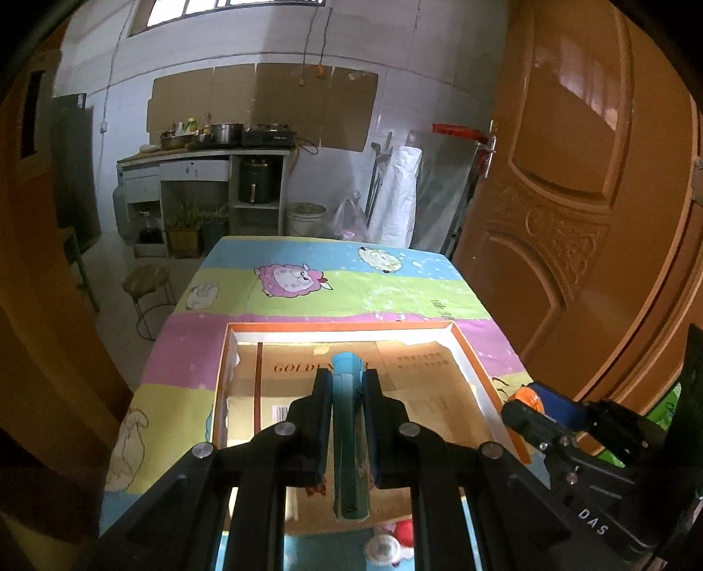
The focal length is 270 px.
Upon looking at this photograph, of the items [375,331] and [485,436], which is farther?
[375,331]

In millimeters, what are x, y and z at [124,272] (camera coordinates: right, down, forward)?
(-1576, -239, 1399)

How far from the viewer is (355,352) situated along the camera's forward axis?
33.1 cm

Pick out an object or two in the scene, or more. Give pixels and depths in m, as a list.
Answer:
- teal tube (347, 422): 0.112 m
- red cap (404, 532): 0.161 m
- shallow orange-rimmed box (477, 374): 0.305 m
- desk (308, 299): 0.410 m

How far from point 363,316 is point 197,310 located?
0.244m

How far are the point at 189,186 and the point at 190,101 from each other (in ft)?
2.456

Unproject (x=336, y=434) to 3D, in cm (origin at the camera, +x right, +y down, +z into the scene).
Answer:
(-0.5, 5.6, 11.0)

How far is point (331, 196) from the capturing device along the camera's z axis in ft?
6.450

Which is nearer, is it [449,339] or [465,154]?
[449,339]

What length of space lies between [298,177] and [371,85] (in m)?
0.914

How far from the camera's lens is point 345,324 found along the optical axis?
328mm

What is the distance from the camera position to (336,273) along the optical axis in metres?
0.479

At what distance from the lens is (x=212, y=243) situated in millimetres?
1626

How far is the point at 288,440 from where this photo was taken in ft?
0.245

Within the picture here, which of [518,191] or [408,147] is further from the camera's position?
[408,147]

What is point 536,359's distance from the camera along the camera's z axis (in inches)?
23.47

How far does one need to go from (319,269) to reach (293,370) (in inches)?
9.31

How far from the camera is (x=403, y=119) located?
1658 mm
